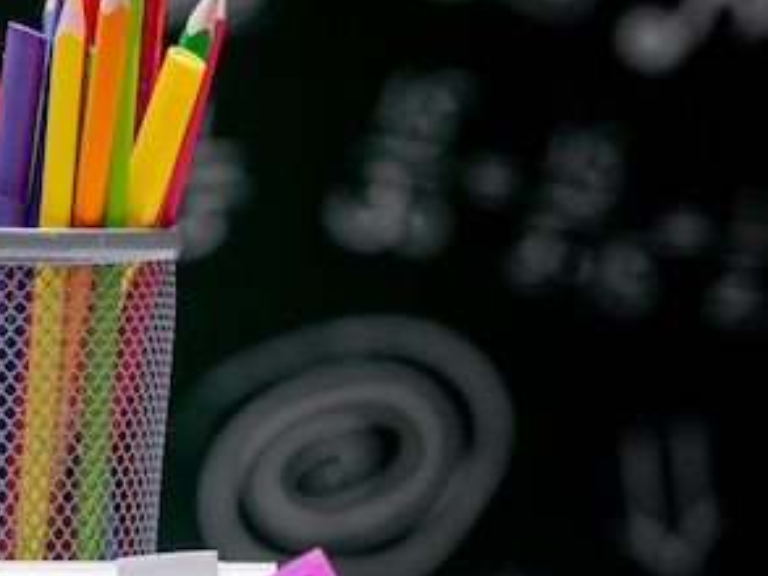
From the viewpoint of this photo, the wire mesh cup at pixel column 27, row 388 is 878 mm away.
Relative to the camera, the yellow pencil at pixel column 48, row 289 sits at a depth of 876 mm.
